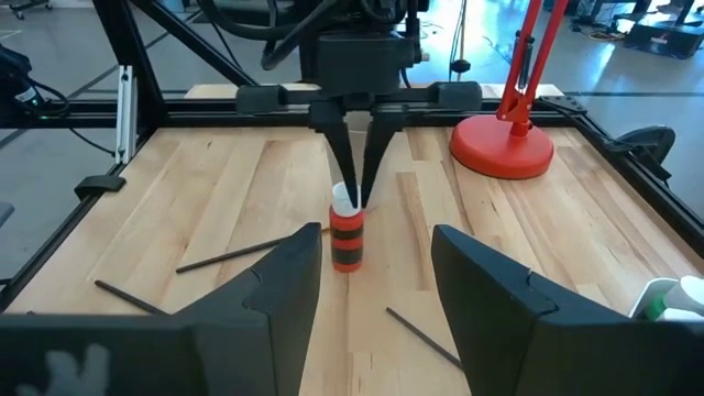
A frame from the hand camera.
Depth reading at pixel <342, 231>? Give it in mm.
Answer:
334
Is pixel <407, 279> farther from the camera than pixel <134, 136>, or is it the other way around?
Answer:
pixel <134, 136>
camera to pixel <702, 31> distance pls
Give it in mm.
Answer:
3189
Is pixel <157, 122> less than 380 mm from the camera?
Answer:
no
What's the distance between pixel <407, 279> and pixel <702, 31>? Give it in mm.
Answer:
4487
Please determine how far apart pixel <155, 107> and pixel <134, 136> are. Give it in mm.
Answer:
67
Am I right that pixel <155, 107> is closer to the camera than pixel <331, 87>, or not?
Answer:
no
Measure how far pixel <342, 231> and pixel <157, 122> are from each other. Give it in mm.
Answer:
448
